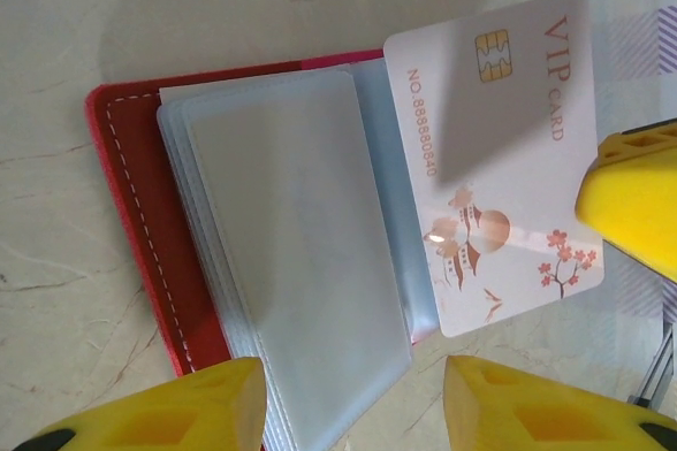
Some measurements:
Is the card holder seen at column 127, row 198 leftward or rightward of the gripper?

left

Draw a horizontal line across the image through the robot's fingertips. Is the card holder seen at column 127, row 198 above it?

yes

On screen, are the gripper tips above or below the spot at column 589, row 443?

above

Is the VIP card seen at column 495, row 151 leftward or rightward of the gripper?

right

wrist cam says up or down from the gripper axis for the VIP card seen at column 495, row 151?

up

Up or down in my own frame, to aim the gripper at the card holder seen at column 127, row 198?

up

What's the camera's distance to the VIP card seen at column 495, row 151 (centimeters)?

11.8

